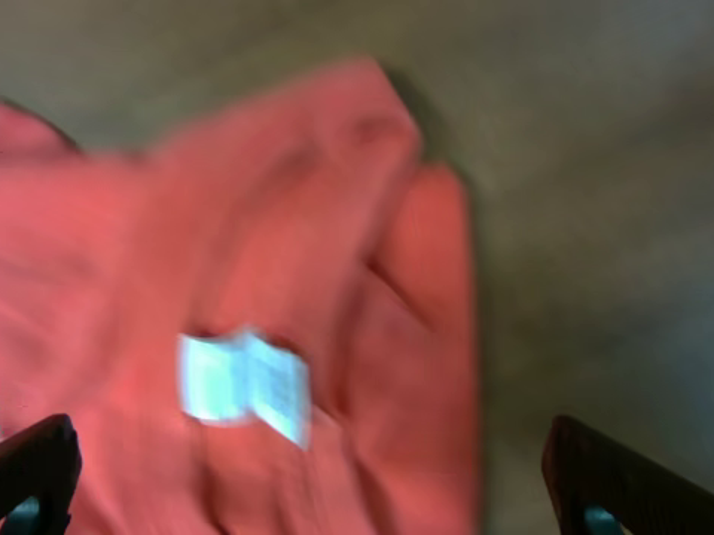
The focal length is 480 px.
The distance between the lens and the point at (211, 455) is 19.5 cm.
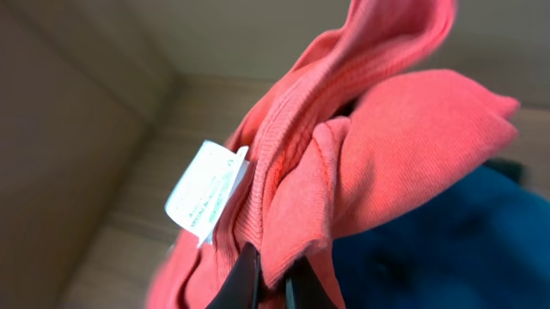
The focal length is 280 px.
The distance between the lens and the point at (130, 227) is 39.8 cm.
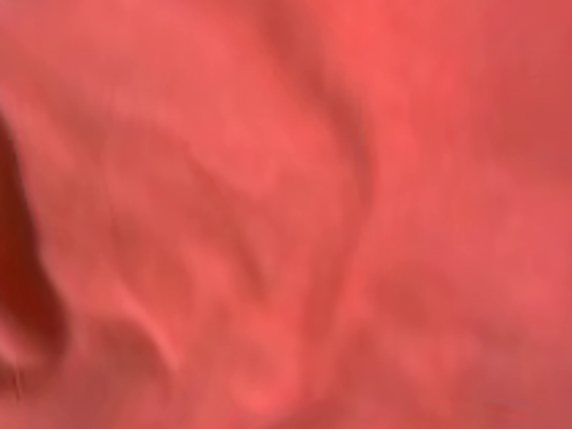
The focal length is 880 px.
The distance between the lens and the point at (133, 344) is 17.7 cm.
